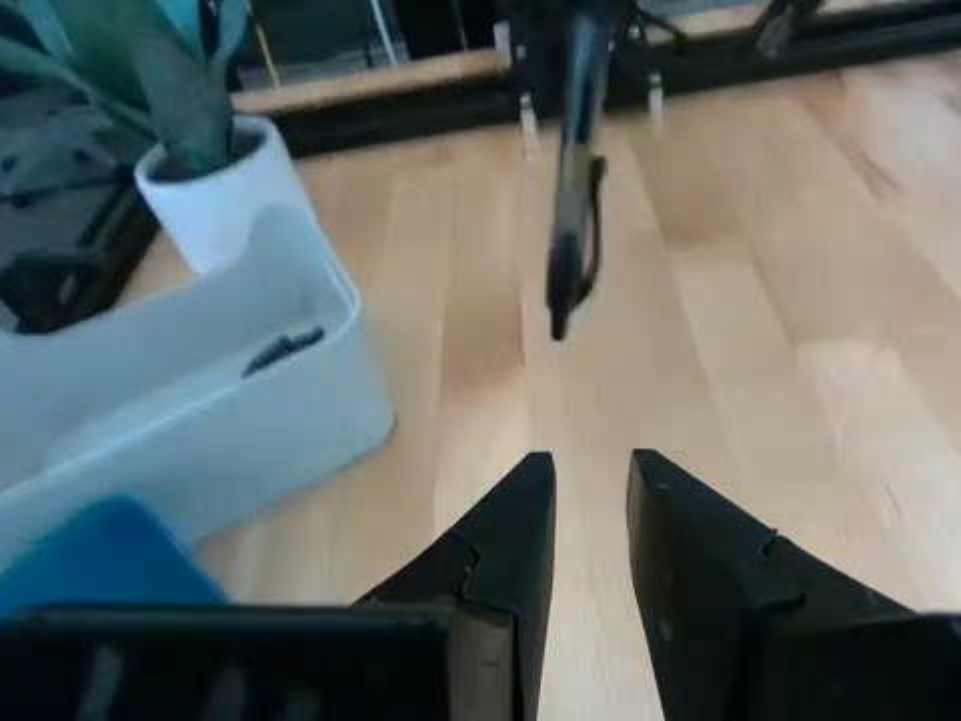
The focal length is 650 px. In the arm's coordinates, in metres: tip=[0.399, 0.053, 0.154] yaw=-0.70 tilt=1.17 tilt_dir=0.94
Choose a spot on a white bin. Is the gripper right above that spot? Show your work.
White bin: at (103, 409)
Where the gripper would land: below the picture
Gap right in the picture ≈ -0.286 m
Gap up in the picture ≈ 0.188 m
Picture right, in the arm's axes = (cos(yaw), sin(yaw)) = (cos(-0.70), sin(-0.70)) = (0.765, -0.644)
Picture up, in the arm's axes = (-sin(yaw), cos(yaw)) = (0.644, 0.765)
Move = gap right · picture right + gap up · picture up = -0.286 · (0.765, -0.644) + 0.188 · (0.644, 0.765) = (-0.098, 0.328) m
New position = tip + move = (0.399, 0.053) + (-0.098, 0.328) = (0.301, 0.381) m
Length of the move = √((-0.098)² + 0.328²) = 0.342 m
Lined up (within 0.02 m)? 0.342 ≥ 0.02, so no
